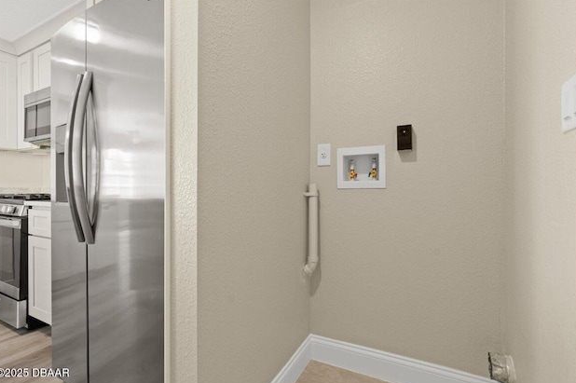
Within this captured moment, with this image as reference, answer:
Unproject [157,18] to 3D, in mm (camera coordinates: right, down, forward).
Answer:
(-469, -622, 1004)

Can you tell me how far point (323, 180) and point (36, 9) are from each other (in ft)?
10.1

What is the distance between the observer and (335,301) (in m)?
1.71

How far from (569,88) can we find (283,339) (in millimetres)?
1483

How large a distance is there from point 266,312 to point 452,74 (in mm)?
1528

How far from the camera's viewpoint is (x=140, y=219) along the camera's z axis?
107 cm

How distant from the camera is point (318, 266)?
1.76 m

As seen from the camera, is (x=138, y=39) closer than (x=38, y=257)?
Yes

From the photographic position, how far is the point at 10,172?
3.08m

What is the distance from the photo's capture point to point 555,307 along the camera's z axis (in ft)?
2.34

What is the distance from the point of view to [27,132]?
2586mm

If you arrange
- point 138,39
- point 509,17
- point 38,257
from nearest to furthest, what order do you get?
point 138,39 < point 509,17 < point 38,257

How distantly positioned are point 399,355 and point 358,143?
1217mm

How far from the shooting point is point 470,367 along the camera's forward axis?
1392mm

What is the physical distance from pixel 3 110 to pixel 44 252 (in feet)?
6.36

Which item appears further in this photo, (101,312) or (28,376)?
(28,376)

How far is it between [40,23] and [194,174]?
3168mm

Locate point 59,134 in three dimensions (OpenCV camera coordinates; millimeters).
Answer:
(-1120, -278, 1378)

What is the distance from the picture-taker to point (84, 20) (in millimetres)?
1245

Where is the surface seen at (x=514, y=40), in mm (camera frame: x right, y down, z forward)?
(959, -640, 1165)

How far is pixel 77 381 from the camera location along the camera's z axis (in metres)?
1.34

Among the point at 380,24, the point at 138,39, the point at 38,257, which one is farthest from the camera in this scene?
the point at 38,257

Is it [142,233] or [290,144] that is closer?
[142,233]
